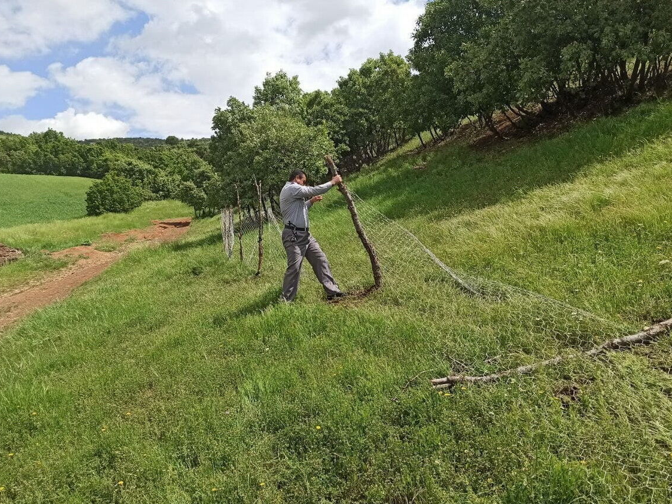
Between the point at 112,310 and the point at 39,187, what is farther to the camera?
the point at 39,187

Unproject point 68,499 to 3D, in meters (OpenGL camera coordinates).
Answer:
(-2.16, -2.01, -3.31)

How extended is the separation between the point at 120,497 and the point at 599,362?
417 cm

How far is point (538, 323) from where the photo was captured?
4.23 metres

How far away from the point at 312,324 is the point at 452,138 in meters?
18.8

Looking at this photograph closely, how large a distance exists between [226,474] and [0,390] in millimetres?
4234

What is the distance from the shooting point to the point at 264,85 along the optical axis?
2825cm

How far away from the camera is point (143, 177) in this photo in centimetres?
6824

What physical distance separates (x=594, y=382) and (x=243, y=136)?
62.7 ft

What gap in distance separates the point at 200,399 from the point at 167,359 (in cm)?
134

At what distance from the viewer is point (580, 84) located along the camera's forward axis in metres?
13.7

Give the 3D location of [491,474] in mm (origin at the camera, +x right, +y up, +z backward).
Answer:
(1082, -1545, -2726)

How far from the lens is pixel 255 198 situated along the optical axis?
18753mm

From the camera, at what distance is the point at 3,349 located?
811 cm

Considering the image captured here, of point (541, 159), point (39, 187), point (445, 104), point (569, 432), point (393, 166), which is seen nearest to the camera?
point (569, 432)

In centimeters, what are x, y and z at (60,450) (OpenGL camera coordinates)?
(-266, -191, -395)

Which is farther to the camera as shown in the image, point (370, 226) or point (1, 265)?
point (1, 265)

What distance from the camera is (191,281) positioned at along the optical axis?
10.6 m

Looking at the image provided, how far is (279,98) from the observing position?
28.2 m

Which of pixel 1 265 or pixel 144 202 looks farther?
pixel 144 202

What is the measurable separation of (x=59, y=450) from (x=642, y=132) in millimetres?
11900

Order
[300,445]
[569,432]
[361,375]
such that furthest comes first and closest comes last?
[361,375] → [300,445] → [569,432]

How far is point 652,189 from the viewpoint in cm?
646
